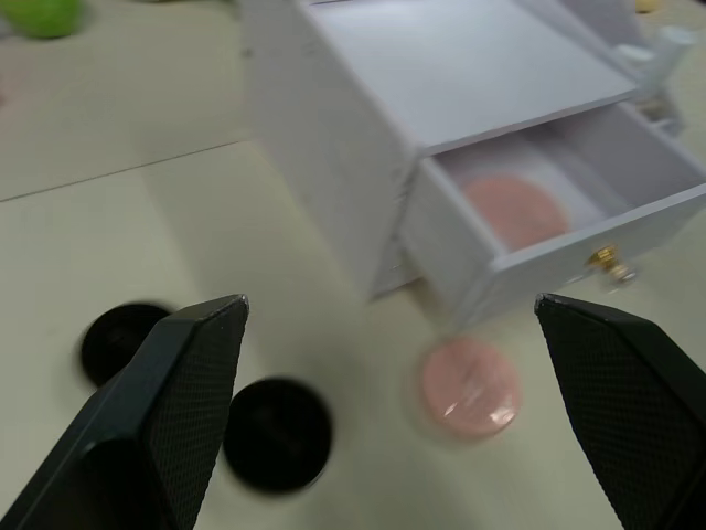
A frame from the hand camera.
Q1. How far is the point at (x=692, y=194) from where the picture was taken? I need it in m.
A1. Roughly 0.193 meters

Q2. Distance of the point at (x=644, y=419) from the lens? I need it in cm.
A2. Roughly 6.5 centimeters

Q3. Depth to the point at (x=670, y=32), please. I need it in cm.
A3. Roughly 28.0 centimeters

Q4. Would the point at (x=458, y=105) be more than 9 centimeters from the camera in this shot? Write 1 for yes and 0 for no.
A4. 1

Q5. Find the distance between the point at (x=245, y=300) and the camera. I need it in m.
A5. Roughly 0.100 meters

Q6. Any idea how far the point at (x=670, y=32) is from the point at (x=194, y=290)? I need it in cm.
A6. Roughly 34.9 centimeters

